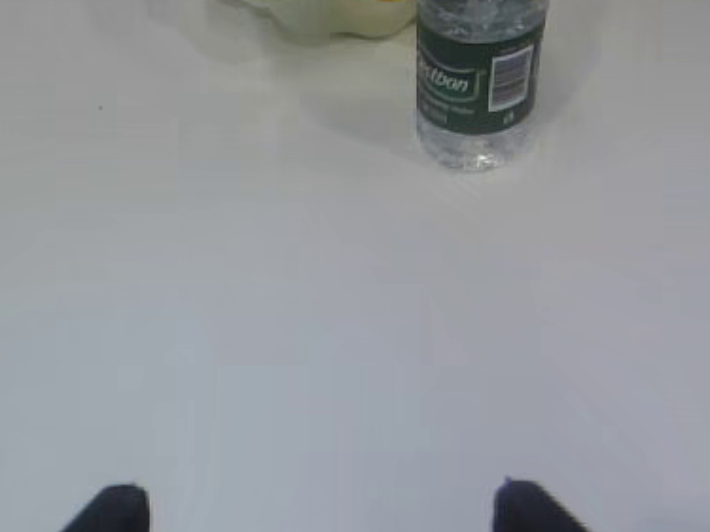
<question>Which is closest to the camera between the surface at (300, 445) and the surface at (550, 243)?</question>
<answer>the surface at (300, 445)</answer>
<question>The surface at (214, 307) closer than 20 cm to the lens?</question>
<answer>no</answer>
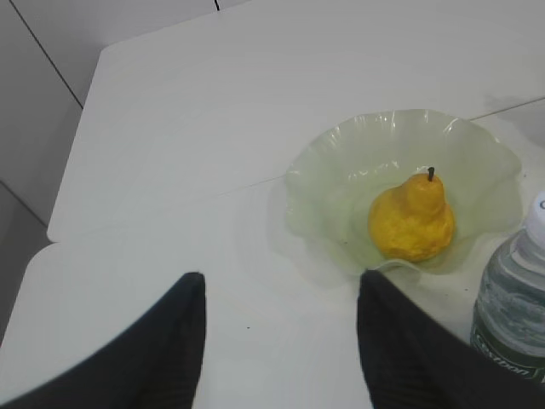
<question>Which is closest to the camera between the surface at (351, 375) and the surface at (513, 71)?</question>
<answer>the surface at (351, 375)</answer>
<question>The surface at (159, 267) closer than 30 cm to the lens?</question>
<answer>no</answer>
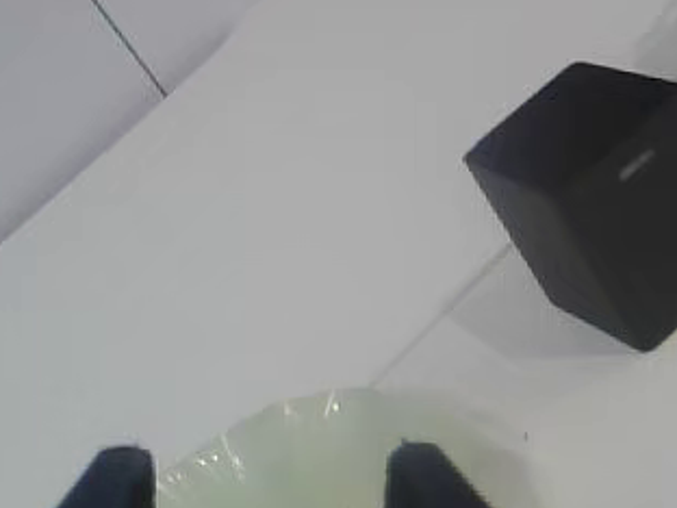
<question>Which is closest to the camera between the surface at (116, 407) and the surface at (98, 85)?</question>
<answer>the surface at (116, 407)</answer>
<question>The surface at (647, 376) closer than 110 cm to the lens?</question>
<answer>yes</answer>
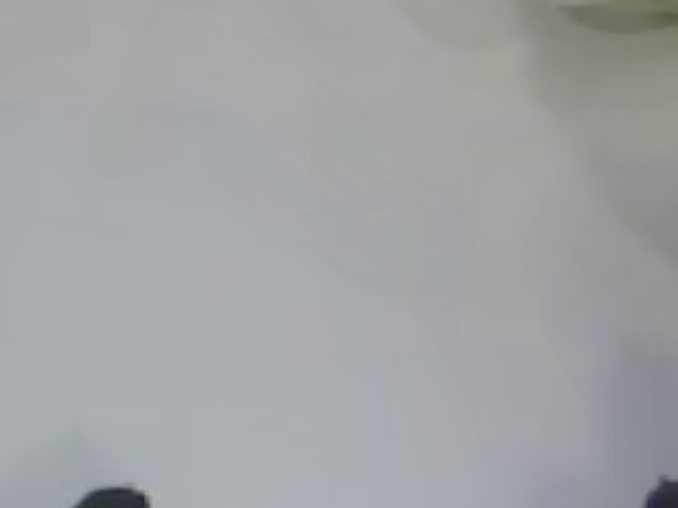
<question>The surface at (50, 104) closer than 19 cm to the lens?</question>
<answer>no</answer>
